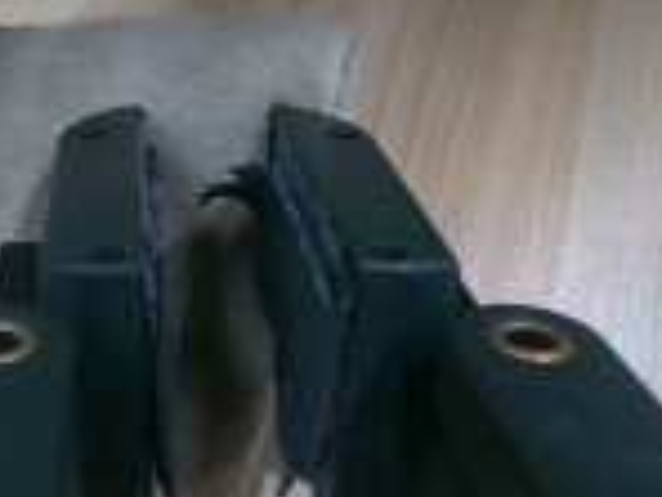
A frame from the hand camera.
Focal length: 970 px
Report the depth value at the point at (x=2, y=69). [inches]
about 4.1 inches
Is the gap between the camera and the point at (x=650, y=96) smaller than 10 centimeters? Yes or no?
no
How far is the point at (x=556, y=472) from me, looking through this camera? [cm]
about 5.7 centimeters
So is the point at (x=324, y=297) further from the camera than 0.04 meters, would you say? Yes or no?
yes
